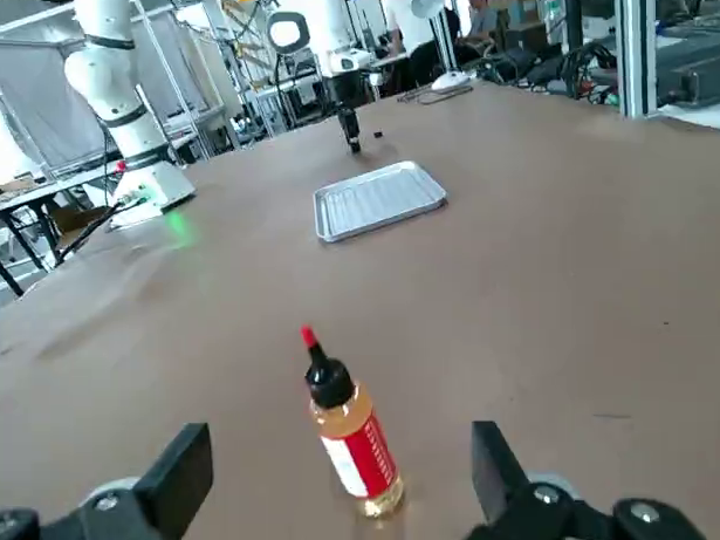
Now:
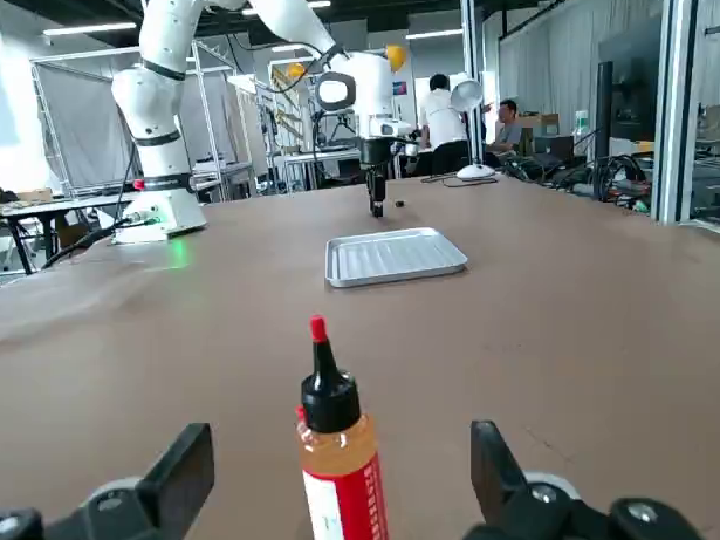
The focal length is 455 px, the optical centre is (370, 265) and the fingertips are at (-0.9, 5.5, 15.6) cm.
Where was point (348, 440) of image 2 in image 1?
[349, 409]
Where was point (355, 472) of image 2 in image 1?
[357, 430]
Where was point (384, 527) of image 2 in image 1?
[389, 460]
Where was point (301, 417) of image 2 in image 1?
[311, 398]
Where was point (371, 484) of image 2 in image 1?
[372, 435]
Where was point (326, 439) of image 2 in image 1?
[332, 412]
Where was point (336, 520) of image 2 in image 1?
[351, 464]
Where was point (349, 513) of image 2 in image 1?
[359, 458]
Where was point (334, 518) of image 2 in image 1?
[349, 463]
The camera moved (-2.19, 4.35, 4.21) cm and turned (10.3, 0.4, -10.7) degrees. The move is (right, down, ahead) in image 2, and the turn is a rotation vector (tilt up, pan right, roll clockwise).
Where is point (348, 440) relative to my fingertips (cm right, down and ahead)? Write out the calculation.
In image 1: (349, 409)
Lens distortion: small
With the camera's turn undone = (349, 409) rotated by (-10.3, -0.4, 10.7) degrees = (308, 498)
Parallax in y = 498 − 440 = 58 px
Pixels from centre = 498 − 265 = 233 px
Depth = (focal length × move down − pixels from centre × move ahead) ÷ parallax = (455 × 4.35 − 233 × 4.21) ÷ 58 = (1979.25 − 980.93) ÷ 58 = 998.32 ÷ 58 = 17.2 cm
Right of the camera = (x − centre x) × depth ÷ focal length = (348 − 370) × 17.2 ÷ 455 = -0.8 cm
Down from the camera = (y − centre y) × depth ÷ focal length = (440 − 265) × 17.2 ÷ 455 = 6.6 cm
From the fingertips = (right, down, depth) − fingertips = (-0.8, 6.6, 17.2) − (-0.9, 5.5, 15.6) = (0.1, 1.1, 1.6) cm
Between the fingers? maybe
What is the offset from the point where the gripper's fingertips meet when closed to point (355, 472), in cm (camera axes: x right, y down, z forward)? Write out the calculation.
In image 1: (357, 430)
Lens distortion: small
With the camera's turn undone = (357, 430) rotated by (-10.3, -0.4, 10.7) degrees = (311, 523)
Parallax in y = 523 − 472 = 51 px
Pixels from centre = 523 − 265 = 258 px
Depth = (focal length × move down − pixels from centre × move ahead) ÷ parallax = (455 × 4.35 − 258 × 4.21) ÷ 51 = (1979.25 − 1086.18) ÷ 51 = 893.07 ÷ 51 = 17.5 cm
Right of the camera = (x − centre x) × depth ÷ focal length = (355 − 370) × 17.5 ÷ 455 = -0.6 cm
Down from the camera = (y − centre y) × depth ÷ focal length = (472 − 265) × 17.5 ÷ 455 = 8.0 cm
From the fingertips = (right, down, depth) − fingertips = (-0.6, 8.0, 17.5) − (-0.9, 5.5, 15.6) = (0.3, 2.5, 1.9) cm
Between the fingers? no
